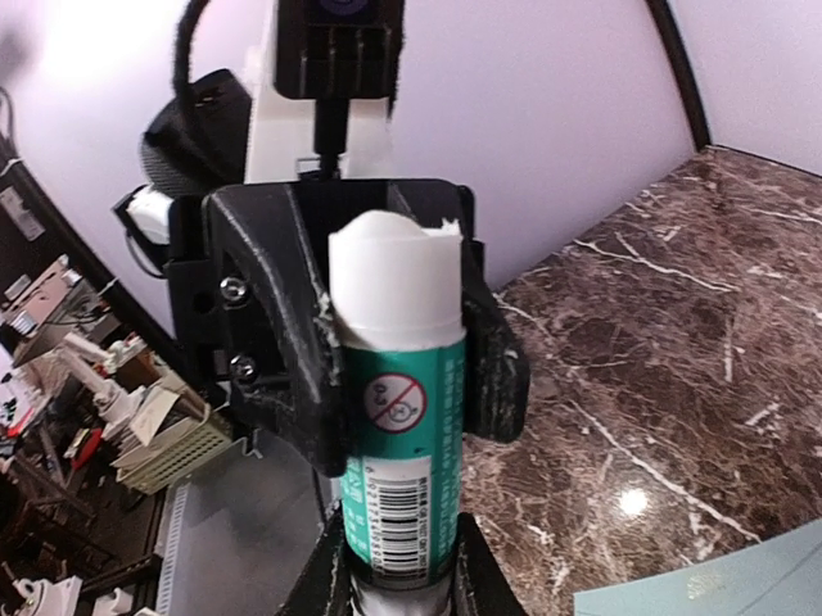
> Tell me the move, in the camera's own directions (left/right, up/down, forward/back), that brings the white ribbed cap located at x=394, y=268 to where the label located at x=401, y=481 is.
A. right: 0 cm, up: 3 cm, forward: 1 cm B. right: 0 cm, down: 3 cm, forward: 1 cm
B
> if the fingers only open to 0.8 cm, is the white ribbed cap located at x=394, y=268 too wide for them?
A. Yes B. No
A
